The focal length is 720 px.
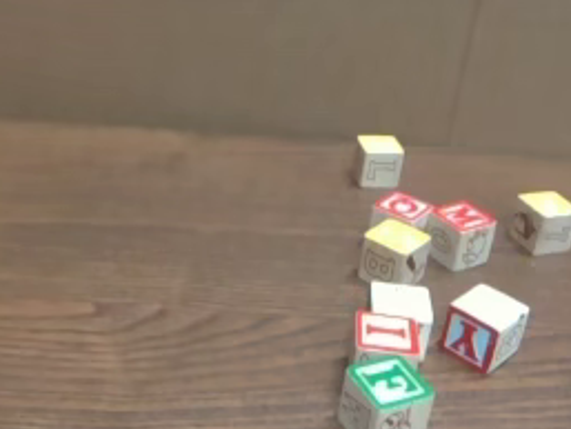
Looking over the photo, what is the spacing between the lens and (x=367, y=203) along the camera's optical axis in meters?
0.533

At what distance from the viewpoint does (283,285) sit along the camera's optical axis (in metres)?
0.431

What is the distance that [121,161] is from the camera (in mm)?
560

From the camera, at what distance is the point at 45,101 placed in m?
0.630

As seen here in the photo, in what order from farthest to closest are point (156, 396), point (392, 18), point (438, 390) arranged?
point (392, 18)
point (438, 390)
point (156, 396)

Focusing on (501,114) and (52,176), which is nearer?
(52,176)

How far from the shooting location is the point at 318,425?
13.14 inches

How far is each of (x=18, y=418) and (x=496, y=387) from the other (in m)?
0.232

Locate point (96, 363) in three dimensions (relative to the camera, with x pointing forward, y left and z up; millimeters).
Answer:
(354, 95, -74)

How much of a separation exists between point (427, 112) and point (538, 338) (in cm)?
26.9

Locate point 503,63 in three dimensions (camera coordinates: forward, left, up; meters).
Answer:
(0.606, -0.177, 0.124)

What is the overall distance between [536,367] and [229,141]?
0.321m

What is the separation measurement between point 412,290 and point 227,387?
11.0 cm

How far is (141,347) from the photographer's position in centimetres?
37.0

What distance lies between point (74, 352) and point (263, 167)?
0.821 feet

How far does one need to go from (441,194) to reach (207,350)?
0.838ft

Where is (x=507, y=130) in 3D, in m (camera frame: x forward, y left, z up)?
(0.635, -0.190, 0.072)

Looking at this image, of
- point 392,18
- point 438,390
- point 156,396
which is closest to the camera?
point 156,396

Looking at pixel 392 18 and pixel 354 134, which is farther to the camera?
pixel 354 134

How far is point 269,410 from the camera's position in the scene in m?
0.339

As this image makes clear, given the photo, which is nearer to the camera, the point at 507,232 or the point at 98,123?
the point at 507,232

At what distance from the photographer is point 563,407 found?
361 millimetres

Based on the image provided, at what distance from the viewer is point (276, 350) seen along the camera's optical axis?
379 millimetres
